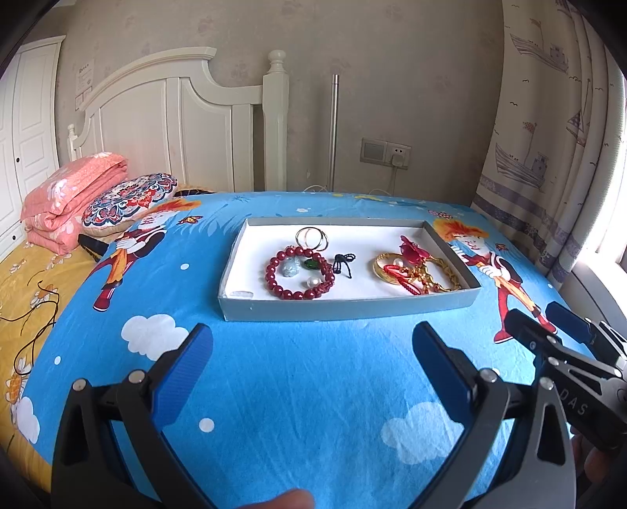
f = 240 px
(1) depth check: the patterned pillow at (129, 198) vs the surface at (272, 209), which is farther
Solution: The patterned pillow at (129, 198)
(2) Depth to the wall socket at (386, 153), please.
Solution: 771 mm
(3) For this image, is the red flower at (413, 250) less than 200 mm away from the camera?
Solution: No
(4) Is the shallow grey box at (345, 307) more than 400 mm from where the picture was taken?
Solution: No
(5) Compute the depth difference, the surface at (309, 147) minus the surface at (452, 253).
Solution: 504 mm
